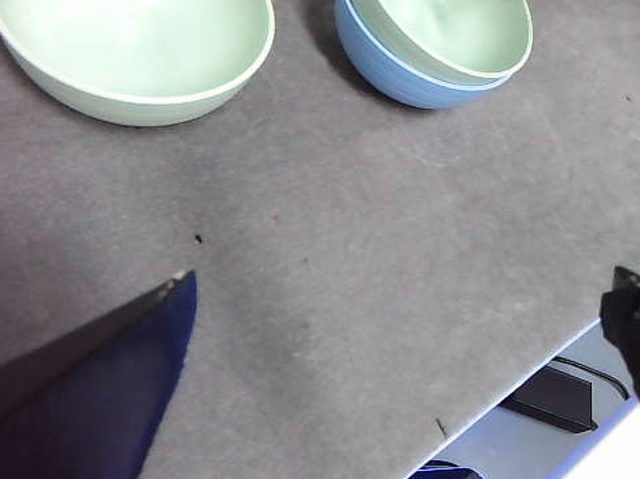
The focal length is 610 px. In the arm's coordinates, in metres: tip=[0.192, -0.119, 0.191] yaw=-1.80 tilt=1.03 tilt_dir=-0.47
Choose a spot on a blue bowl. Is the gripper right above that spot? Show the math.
Blue bowl: pixel (389, 75)
Spot straight below the gripper: (249, 454)
Gap right in the picture ≈ 0.048 m
Gap up in the picture ≈ 0.212 m
Picture right, in the arm's axes = (cos(yaw), sin(yaw)) = (cos(-1.80), sin(-1.80)) = (-0.227, -0.974)
Picture up, in the arm's axes = (-sin(yaw), cos(yaw)) = (0.974, -0.227)
Move = gap right × picture right + gap up × picture up = 0.048 × (-0.227, -0.974) + 0.212 × (0.974, -0.227) = (0.196, -0.095) m
Goal = tip + move = (0.192, -0.119) + (0.196, -0.095) = (0.388, -0.214) m
Length of the move = √(0.196² + (-0.095)²) = 0.218 m
Lined up (within 0.02 m)? 0.218 ≥ 0.02, so no
